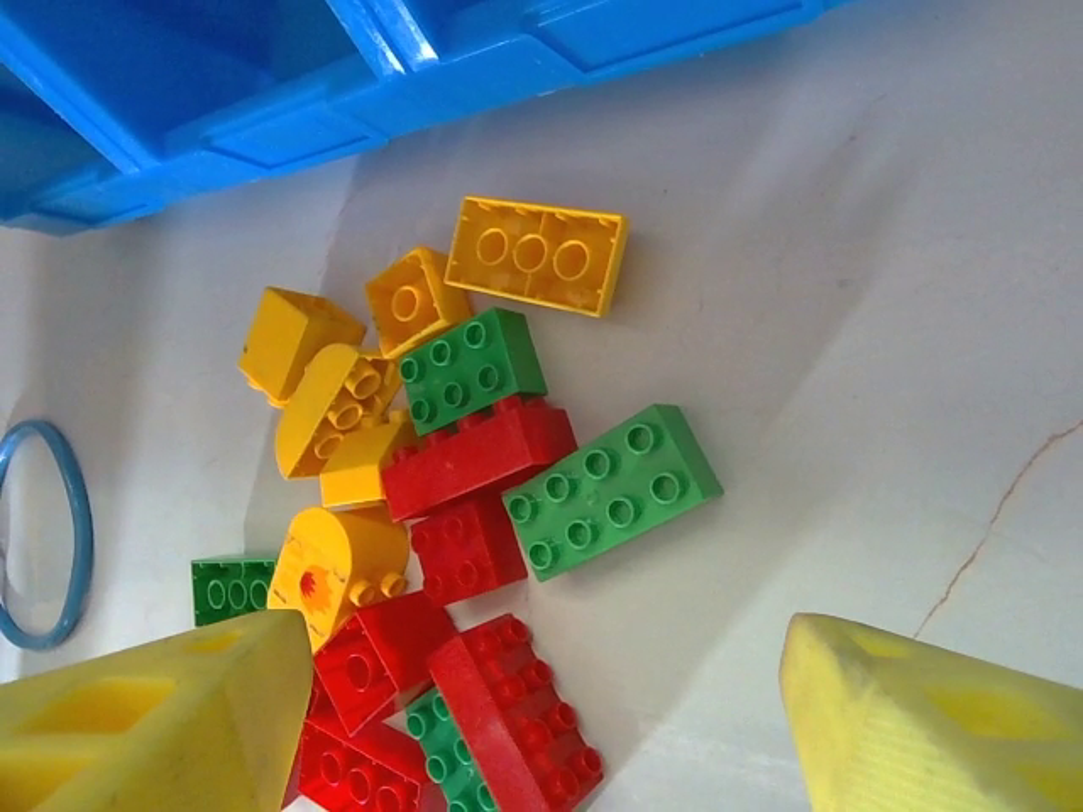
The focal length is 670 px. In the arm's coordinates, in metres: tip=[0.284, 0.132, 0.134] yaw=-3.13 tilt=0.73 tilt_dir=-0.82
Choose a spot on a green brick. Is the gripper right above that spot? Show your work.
Green brick: pixel (645, 472)
Going straight down, the gripper lands at: (757, 537)
Gap right in the picture ≈ -0.028 m
Gap up in the picture ≈ 0.019 m
Picture right, in the arm's axes = (cos(yaw), sin(yaw)) = (cos(-3.13), sin(-3.13)) = (-1.000, -0.012)
Picture up, in the arm's axes = (-sin(yaw), cos(yaw)) = (0.012, -1.000)
Move = gap right × picture right + gap up × picture up = -0.028 × (-1.000, -0.012) + 0.019 × (0.012, -1.000) = (0.028, -0.019) m
Goal = tip + move = (0.284, 0.132) + (0.028, -0.019) = (0.312, 0.113) m
Length of the move = √(0.028² + (-0.019)²) = 0.034 m
Lined up (within 0.02 m)? 0.034 ≥ 0.02, so no
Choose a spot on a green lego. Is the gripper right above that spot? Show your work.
Green lego: pixel (449, 762)
Going straight down, the gripper lands at: (757, 537)
Gap right in the picture ≈ -0.100 m
Gap up in the picture ≈ -0.084 m
Picture right, in the arm's axes = (cos(yaw), sin(yaw)) = (cos(-3.13), sin(-3.13)) = (-1.000, -0.012)
Picture up, in the arm's axes = (-sin(yaw), cos(yaw)) = (0.012, -1.000)
Move = gap right × picture right + gap up × picture up = -0.100 × (-1.000, -0.012) + (-0.084) × (0.012, -1.000) = (0.099, 0.085) m
Goal = tip + move = (0.284, 0.132) + (0.099, 0.085) = (0.383, 0.217) m
Length of the move = √(0.099² + 0.085²) = 0.130 m
Lined up (within 0.02 m)? 0.130 ≥ 0.02, so no
